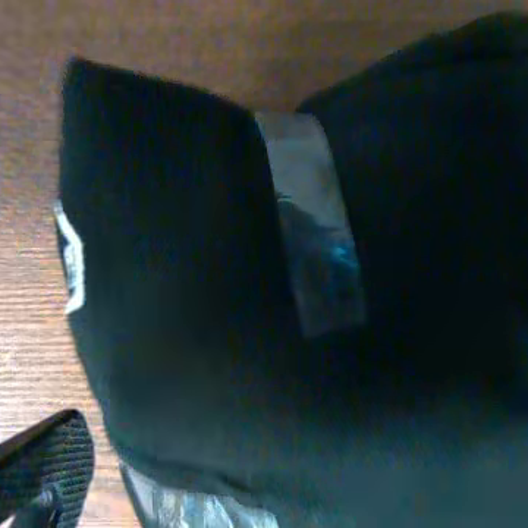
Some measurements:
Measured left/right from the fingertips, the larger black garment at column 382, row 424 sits 13 millimeters right.
